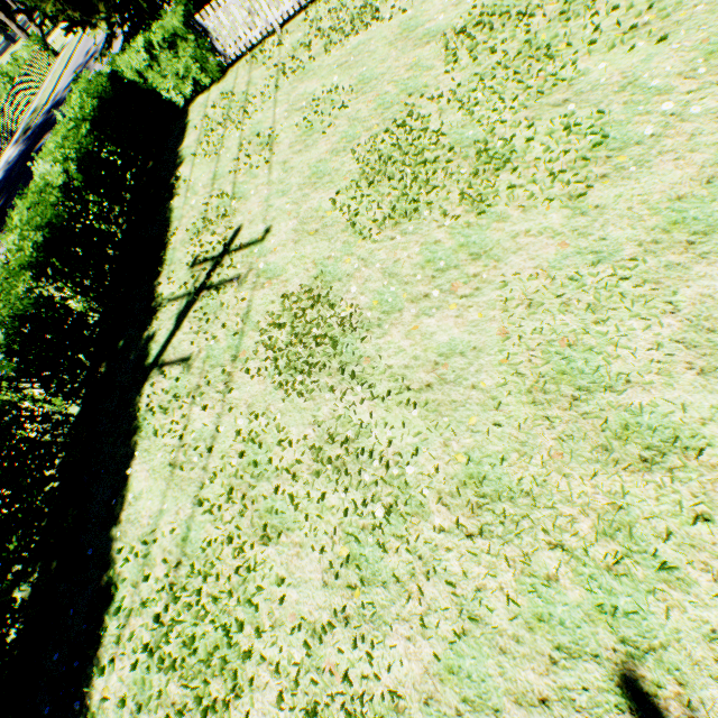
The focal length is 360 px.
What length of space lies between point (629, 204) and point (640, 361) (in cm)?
187

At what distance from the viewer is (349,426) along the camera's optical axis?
446cm

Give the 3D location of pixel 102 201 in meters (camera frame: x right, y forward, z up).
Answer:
(-6.39, 8.95, 3.93)

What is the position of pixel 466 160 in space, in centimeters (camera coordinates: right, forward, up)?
(156, 523, 289)

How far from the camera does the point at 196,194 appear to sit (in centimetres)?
884

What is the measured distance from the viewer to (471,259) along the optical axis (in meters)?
4.59

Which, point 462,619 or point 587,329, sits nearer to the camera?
point 462,619

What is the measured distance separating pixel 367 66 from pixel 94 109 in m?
7.46

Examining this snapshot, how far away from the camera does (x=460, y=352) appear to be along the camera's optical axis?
4180 mm

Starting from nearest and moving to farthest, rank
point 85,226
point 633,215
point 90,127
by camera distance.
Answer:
point 633,215 → point 85,226 → point 90,127

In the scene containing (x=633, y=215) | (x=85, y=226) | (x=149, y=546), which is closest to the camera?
(x=633, y=215)

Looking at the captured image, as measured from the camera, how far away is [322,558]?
3982mm

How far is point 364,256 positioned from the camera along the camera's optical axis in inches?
216

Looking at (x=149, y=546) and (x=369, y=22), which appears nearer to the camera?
(x=149, y=546)

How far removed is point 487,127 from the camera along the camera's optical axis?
208 inches

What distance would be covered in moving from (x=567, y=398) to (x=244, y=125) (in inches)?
383

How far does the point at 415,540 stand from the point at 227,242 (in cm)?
653

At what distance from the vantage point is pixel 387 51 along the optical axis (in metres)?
7.43

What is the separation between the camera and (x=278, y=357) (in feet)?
17.9

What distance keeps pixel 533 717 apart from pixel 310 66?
466 inches

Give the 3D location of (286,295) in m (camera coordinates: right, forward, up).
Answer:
(-1.18, 5.84, 1.03)

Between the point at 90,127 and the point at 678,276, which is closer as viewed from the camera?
the point at 678,276

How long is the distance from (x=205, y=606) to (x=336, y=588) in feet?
6.04
